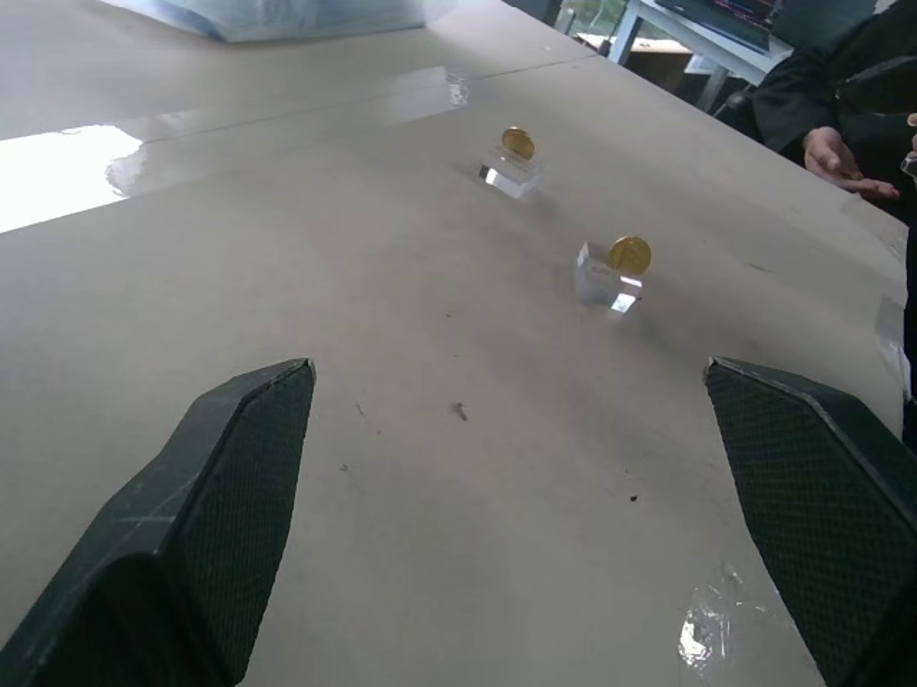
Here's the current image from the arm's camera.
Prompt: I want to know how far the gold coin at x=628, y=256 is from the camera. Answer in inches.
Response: 11.2 inches, roughly.

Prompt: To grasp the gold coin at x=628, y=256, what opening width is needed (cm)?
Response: The gold coin at x=628, y=256: about 2.0 centimetres.

